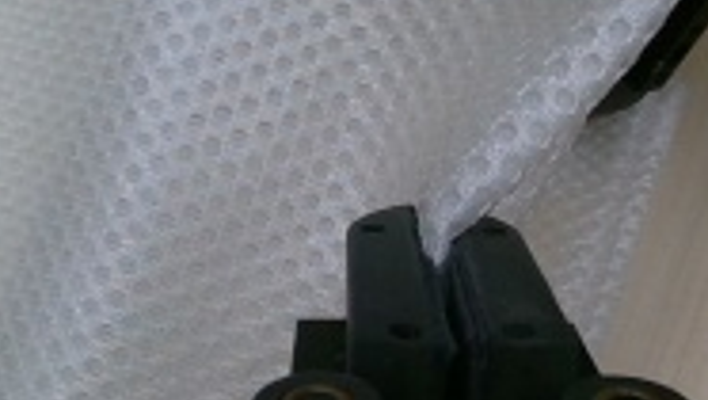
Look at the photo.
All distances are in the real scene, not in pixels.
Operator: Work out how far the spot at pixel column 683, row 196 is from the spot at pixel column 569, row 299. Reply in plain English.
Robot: Close to 35 mm.
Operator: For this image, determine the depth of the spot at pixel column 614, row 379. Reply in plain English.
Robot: Maybe 76 mm.
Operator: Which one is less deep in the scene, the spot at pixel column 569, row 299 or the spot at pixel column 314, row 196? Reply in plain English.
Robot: The nearer one is the spot at pixel column 314, row 196.
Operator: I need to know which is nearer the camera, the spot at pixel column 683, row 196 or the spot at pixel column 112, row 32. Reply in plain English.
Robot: The spot at pixel column 112, row 32 is closer.
